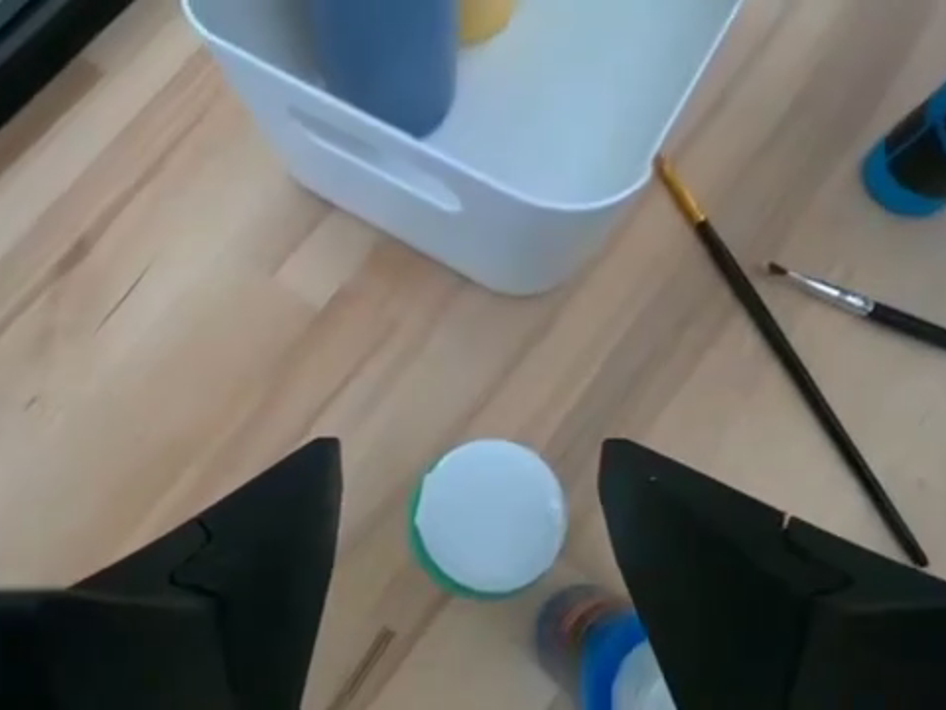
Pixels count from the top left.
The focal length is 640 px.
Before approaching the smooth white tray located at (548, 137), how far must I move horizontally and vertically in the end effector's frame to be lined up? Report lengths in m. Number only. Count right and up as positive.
(+0.04, +0.05)
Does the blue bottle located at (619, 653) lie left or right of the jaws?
right
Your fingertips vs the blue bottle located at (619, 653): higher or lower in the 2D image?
higher
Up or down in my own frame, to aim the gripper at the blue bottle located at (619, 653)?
down
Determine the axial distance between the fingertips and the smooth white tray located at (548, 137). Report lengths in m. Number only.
0.16
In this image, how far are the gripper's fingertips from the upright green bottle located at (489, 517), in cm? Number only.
1
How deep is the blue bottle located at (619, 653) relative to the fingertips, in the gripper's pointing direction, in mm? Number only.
6
